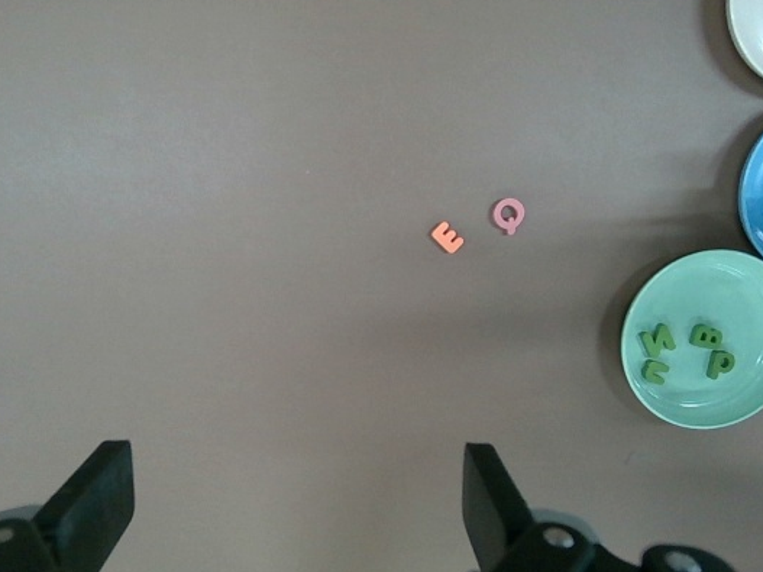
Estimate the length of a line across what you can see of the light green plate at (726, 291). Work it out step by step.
True size: about 19.7 cm
Edges: (706, 252), (706, 427)
Size in the image = 427 - 252 = 175 px
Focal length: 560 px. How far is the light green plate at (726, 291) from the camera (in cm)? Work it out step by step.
Distance = focal length * true size / size in the image = 560 * 19.7 / 175 = 63.0 cm
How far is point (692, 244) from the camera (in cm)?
61.5
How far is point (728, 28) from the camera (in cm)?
57.3
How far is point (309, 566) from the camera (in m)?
0.649
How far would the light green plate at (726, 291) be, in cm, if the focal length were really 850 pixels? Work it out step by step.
Distance = focal length * true size / size in the image = 850 * 19.7 / 175 = 95.7 cm
